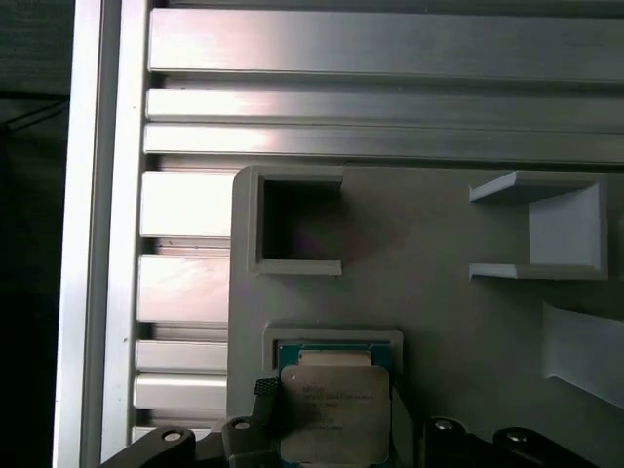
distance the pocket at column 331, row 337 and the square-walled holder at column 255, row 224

Roughly 2.4 in

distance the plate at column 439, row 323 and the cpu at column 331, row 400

Roughly 2.4 in

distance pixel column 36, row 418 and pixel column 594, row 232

Roughly 51.9 in

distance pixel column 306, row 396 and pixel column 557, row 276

Roughly 4.0 in

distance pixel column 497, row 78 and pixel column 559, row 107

Roughly 1.3 in

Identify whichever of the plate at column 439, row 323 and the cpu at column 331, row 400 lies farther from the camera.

The plate

